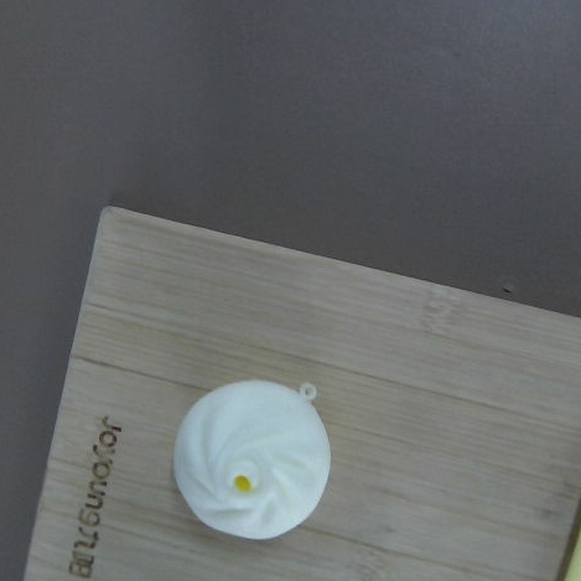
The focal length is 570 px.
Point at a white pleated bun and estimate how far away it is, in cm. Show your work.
Pixel: (252, 460)
Edge pixels: (246, 537), (257, 380)
Size in the image = sqrt((257 - 246)^2 + (537 - 380)^2) = 157 px
True size: about 5.7 cm
Distance = focal length * true size / size in the image = 570 * 5.7 / 157 = 20.7 cm
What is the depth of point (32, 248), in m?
0.253
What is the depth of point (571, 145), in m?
0.237
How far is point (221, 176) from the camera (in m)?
0.246
